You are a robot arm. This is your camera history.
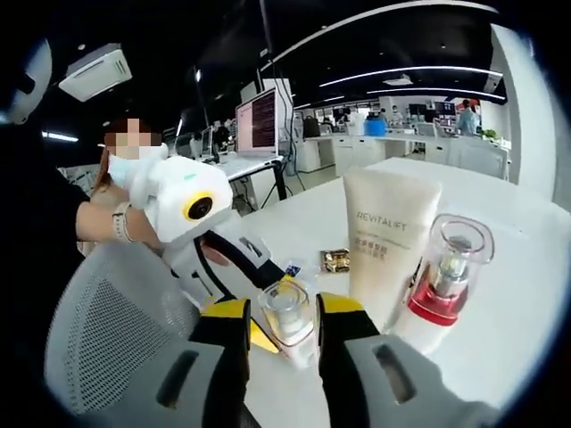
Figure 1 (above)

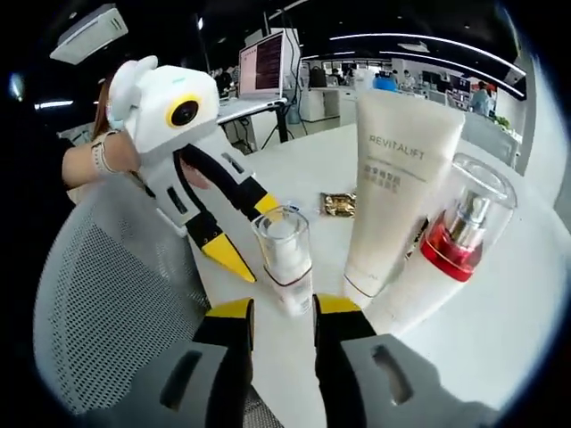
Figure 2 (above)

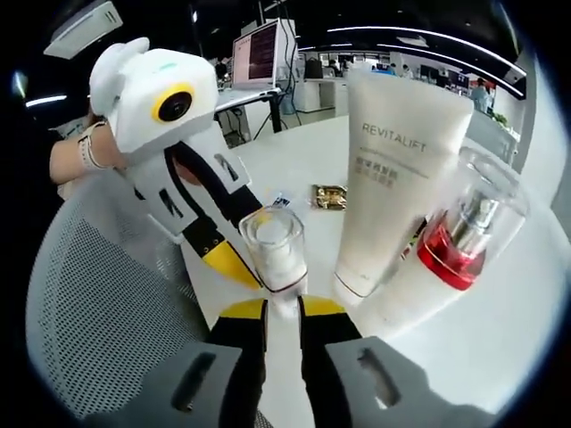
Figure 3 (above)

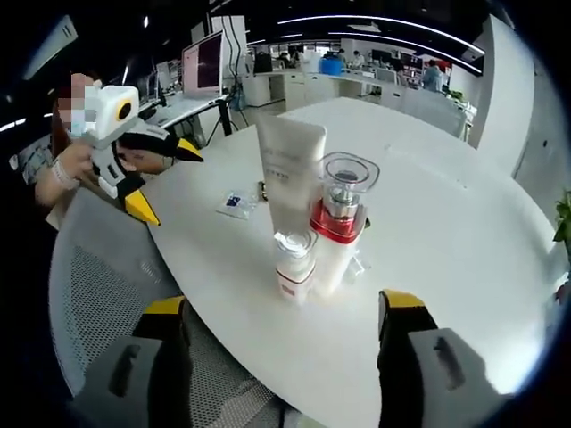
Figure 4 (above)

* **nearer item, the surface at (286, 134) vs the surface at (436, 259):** The surface at (286, 134)
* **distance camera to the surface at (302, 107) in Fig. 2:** 331.5 cm
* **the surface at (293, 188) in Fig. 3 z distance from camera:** 31.3 cm
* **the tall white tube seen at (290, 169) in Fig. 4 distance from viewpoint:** 13.2 cm
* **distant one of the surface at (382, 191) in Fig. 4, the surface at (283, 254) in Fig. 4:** The surface at (382, 191) in Fig. 4
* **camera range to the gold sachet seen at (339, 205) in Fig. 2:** 29.1 cm
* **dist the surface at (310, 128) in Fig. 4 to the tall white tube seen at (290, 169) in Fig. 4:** 3.5 cm
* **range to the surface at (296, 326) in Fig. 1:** 11.7 cm
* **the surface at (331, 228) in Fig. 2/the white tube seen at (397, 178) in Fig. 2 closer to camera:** The white tube seen at (397, 178) in Fig. 2
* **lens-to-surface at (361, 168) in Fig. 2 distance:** 10.0 cm
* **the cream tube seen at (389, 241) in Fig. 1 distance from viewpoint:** 9.3 cm
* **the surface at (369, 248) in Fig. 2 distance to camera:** 11.6 cm
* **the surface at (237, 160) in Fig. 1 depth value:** 70.9 cm
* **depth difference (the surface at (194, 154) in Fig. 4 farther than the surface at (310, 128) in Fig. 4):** 14.0 cm
